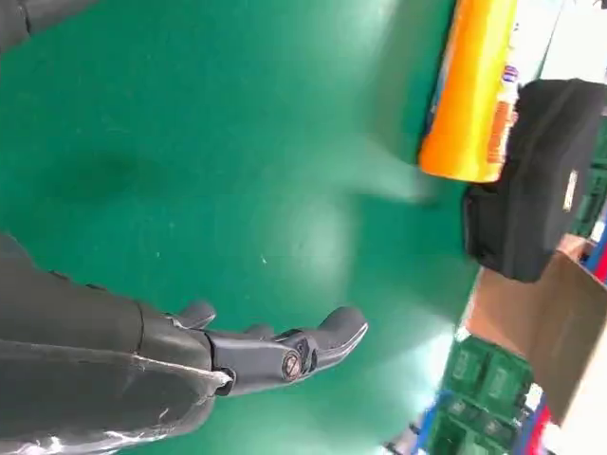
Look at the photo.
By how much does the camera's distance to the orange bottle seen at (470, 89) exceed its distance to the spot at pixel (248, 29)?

~15.9 centimeters

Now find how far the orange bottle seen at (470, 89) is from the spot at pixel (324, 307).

~24.9 centimeters

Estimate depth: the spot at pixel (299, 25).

~27.4 centimeters

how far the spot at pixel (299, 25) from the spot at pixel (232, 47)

~6.1 centimeters

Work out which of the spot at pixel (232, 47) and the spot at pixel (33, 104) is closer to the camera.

The spot at pixel (33, 104)

